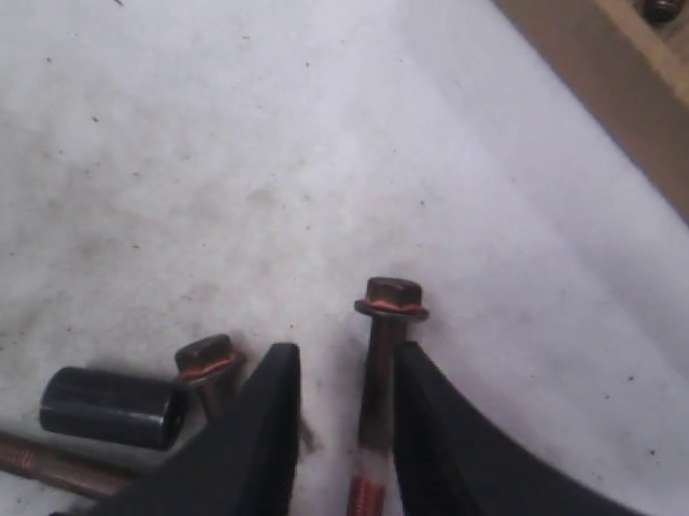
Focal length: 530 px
Prompt: If I'm looking through this camera, how far away is the point at (429,148) (cm)? Return JSON.
Response: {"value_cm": 15.4}

Prompt: What's the distance to the coppery bolt seen at (390,301) from the camera position (cm)? Return JSON.
Response: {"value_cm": 14.2}

Prompt: From this vantage point, how far off is the point at (338,381) (cm)? Return JSON.
Response: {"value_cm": 15.3}

Prompt: How much distance separates the camera from the point at (614,251) (cm)? Return JSON.
Response: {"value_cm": 15.2}

Prompt: In three-dimensional space, how far apart are the coppery bolt seen at (390,301) and the point at (429,148) (cm)? Return JSON.
Response: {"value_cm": 4.6}

Prompt: How far does the point at (282,176) sit from the point at (341,374) (cm)? Return JSON.
Response: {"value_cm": 6.0}

